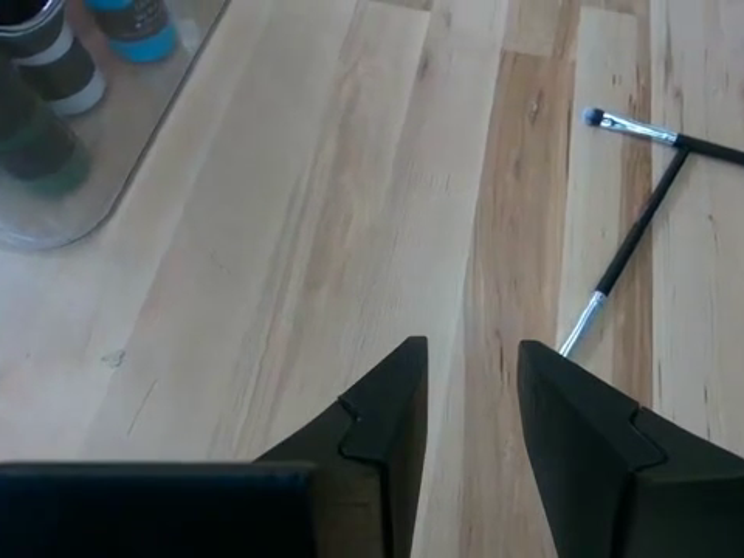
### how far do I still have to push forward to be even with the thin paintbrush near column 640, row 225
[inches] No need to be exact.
6 inches.

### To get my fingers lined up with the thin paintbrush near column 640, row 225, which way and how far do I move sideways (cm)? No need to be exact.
Right by 9 centimetres.

